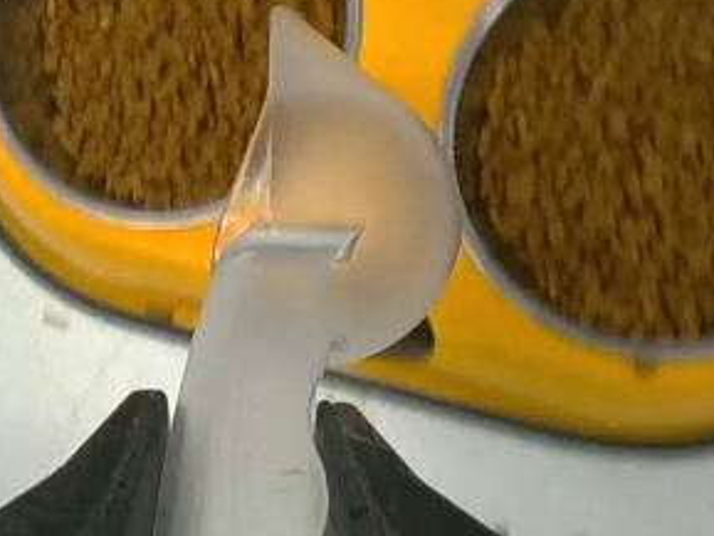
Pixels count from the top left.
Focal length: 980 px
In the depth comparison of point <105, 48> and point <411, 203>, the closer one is point <411, 203>.
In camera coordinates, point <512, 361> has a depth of thirty-three centimetres.
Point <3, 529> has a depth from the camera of nine centimetres.
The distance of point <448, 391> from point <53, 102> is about eighteen centimetres.
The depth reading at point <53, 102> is thirty-five centimetres.
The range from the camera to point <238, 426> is thirteen centimetres.
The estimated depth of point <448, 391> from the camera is thirty-five centimetres.
